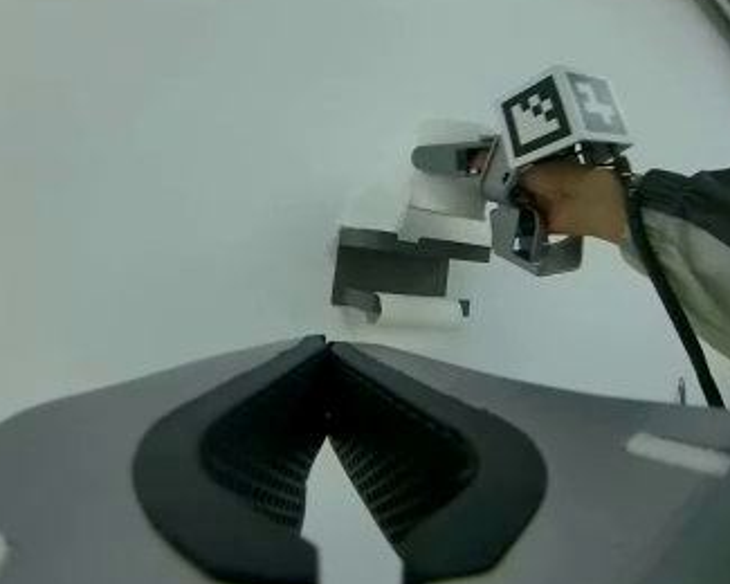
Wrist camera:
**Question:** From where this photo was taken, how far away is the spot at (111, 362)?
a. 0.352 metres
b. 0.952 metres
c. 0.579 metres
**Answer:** a

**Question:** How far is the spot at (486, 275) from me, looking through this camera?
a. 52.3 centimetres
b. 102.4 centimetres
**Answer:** a

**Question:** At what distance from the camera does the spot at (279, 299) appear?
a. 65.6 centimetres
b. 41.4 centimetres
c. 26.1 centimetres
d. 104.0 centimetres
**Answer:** b

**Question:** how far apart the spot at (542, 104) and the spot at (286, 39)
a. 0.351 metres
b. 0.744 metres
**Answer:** a

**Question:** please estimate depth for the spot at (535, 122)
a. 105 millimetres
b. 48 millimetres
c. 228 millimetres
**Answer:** c

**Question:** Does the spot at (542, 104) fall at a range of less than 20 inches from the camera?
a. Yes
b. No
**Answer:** a

